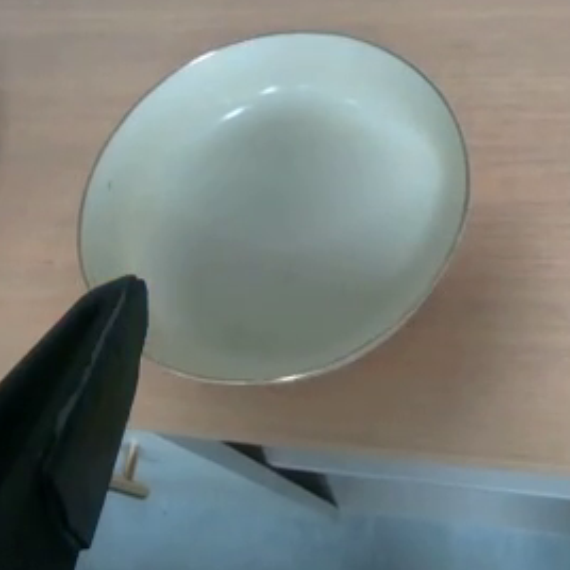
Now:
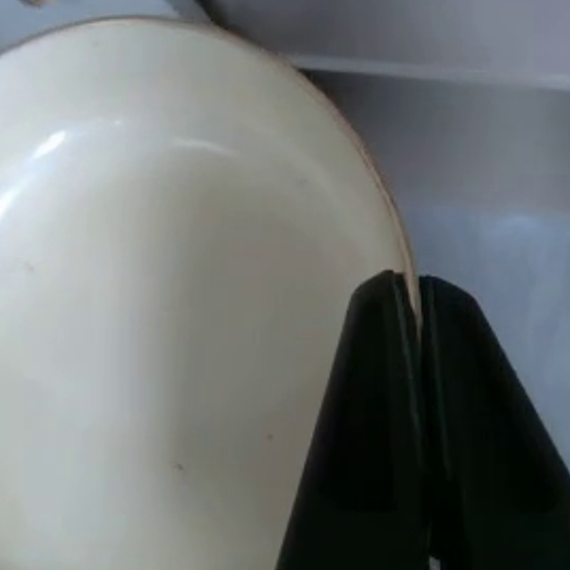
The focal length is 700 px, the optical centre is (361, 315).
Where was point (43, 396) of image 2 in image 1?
out of view
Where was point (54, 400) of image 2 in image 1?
out of view
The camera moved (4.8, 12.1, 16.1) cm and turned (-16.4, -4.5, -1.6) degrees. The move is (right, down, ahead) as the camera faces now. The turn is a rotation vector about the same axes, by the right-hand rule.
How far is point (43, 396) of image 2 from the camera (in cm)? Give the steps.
In image 1: out of view, so can't triangulate
Depth by eye ≈ 18.3 cm
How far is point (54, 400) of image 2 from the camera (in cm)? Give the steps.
In image 1: out of view, so can't triangulate
Depth by eye ≈ 18.3 cm
